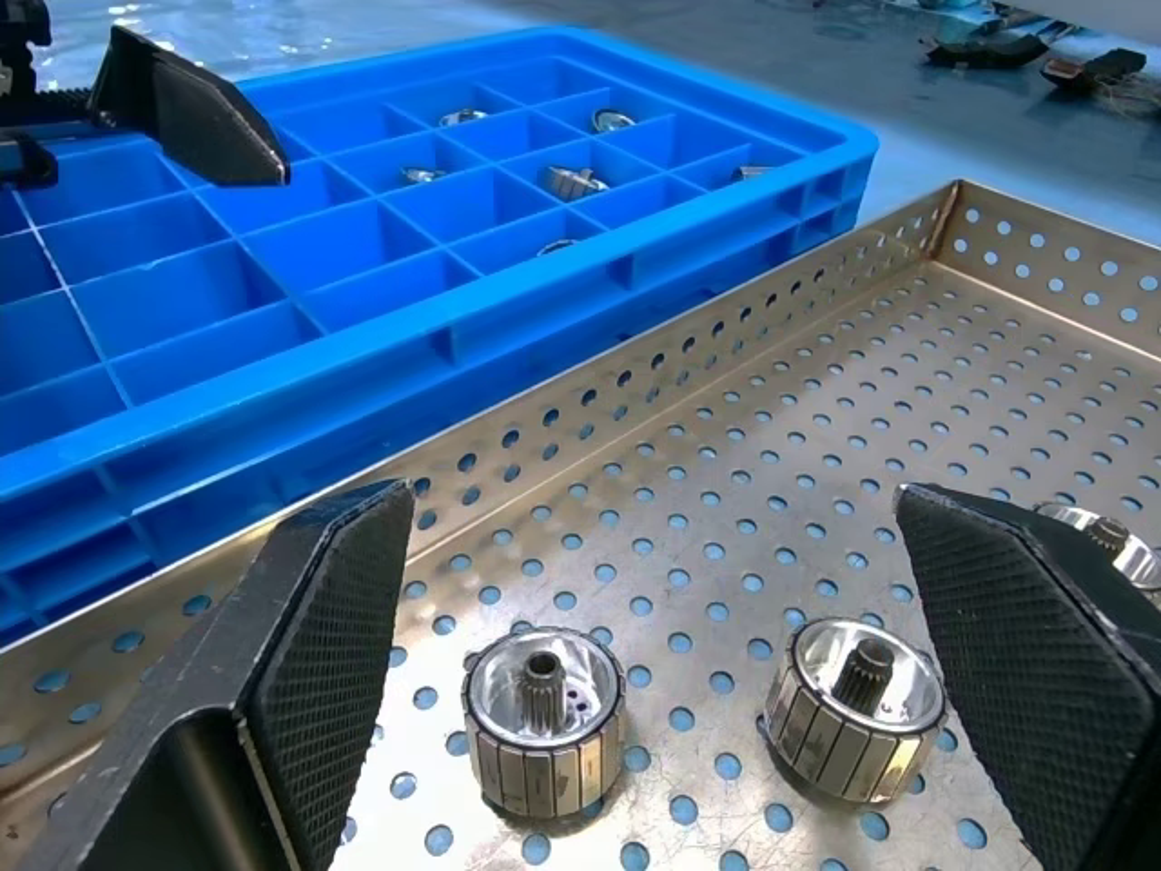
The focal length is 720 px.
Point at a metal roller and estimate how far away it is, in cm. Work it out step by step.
Position in the image: (541, 697)
Edges: (540, 628), (548, 817)
Size in pixels = √((548 − 540)² + (817 − 628)²) = 189 px
True size ≈ 4.1 cm
Depth = focal length × true size / size in pixels = 720 × 4.1 / 189 = 15.6 cm
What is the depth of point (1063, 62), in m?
0.54
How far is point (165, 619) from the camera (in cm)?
16.7
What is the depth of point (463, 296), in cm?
20.2
